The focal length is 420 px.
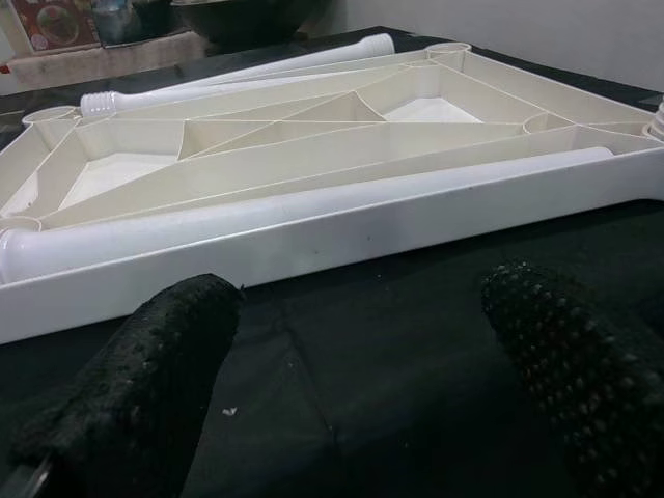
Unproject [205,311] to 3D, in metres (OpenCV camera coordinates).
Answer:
(-0.025, 0.012, 0.083)

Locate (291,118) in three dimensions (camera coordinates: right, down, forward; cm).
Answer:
(-4.1, -11.6, 37.8)

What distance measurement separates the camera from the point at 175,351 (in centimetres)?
6.8

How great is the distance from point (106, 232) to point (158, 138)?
22.3cm

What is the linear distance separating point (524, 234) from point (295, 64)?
15.80 inches

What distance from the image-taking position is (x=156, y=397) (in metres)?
0.06

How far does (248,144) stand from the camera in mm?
348

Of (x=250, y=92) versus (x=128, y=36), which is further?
(x=128, y=36)

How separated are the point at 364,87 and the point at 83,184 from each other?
0.28 metres

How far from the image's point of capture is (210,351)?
83 millimetres

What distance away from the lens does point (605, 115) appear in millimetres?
303

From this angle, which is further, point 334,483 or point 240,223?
point 240,223

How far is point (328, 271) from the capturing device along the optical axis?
0.24 m

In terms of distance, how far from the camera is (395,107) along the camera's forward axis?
450mm

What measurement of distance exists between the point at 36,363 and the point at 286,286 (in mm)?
126

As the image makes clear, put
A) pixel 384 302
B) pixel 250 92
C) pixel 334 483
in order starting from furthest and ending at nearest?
pixel 250 92, pixel 384 302, pixel 334 483

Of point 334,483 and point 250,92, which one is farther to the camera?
point 250,92

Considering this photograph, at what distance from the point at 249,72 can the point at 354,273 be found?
0.37 meters

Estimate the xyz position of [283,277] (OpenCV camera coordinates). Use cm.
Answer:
(-2.9, 1.5, 23.4)

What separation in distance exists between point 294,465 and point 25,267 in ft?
0.54

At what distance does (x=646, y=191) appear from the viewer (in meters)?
0.25

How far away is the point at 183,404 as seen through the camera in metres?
0.07

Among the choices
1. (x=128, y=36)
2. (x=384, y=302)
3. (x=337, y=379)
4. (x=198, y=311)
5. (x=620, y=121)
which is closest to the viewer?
(x=198, y=311)
